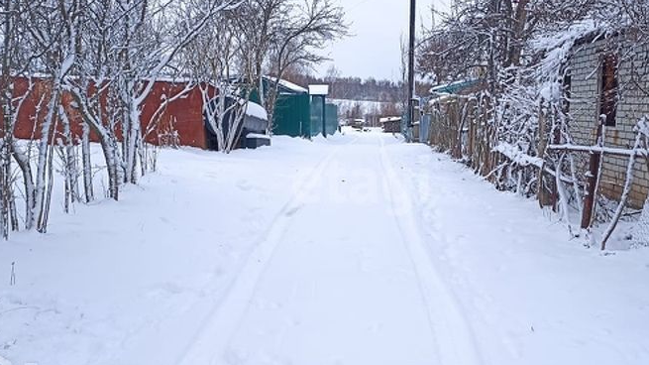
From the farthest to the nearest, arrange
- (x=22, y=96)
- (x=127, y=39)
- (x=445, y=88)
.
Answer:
(x=445, y=88) → (x=127, y=39) → (x=22, y=96)

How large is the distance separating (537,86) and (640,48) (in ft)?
5.04

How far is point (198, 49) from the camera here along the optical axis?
43.0 feet

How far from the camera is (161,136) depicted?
13.8 meters

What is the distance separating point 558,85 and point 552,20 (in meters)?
0.95

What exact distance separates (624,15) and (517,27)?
4.14 meters

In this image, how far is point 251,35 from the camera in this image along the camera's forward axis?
17.0m

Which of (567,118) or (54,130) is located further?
(567,118)

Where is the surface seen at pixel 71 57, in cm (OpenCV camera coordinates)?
(-233, -116, 488)

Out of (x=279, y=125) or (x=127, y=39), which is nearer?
(x=127, y=39)

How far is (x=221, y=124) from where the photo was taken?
1405 centimetres

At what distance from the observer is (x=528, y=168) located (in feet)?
26.5

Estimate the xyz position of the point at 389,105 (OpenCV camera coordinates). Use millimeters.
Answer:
(7940, -9278, 60673)

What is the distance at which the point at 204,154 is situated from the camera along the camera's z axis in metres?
13.2

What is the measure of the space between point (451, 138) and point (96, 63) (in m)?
10.6

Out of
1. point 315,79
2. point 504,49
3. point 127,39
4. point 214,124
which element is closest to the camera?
point 127,39

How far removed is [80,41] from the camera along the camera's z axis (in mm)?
5472

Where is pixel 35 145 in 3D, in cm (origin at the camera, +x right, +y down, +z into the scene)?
(-409, -53, 753)

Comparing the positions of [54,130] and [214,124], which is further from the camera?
[214,124]

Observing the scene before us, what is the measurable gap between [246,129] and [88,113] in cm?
960

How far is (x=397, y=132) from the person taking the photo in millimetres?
38863

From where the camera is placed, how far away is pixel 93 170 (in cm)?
806

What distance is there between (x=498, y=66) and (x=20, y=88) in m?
8.13
